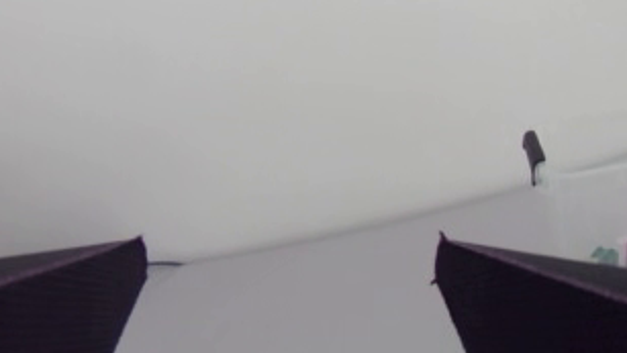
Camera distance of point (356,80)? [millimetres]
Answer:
738 millimeters
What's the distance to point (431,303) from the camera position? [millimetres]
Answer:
532 millimeters
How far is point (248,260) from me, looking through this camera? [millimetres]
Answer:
793 millimeters
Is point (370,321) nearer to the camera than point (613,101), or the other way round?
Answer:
Point (370,321)
